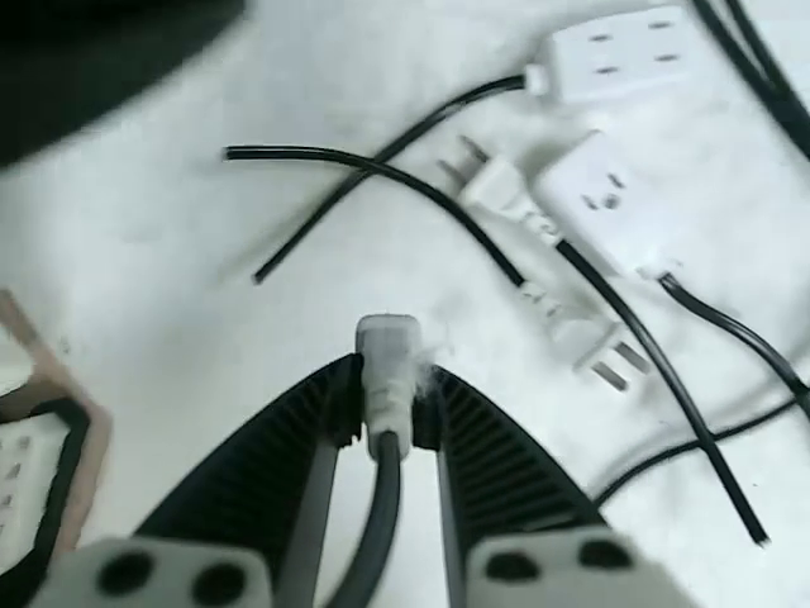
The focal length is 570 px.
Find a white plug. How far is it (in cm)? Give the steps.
Pixel: (386, 346)
Endpoints: (364, 389), (425, 382)
Span in the image = sqrt((425 - 364)^2 + (389 - 382)^2) = 61 px
Physical span: about 1.4 cm
Distance = focal length * physical span / span in the image = 570 * 1.4 / 61 = 13.1 cm
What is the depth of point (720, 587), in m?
0.216
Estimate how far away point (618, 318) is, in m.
0.217
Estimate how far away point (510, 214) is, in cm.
20.7
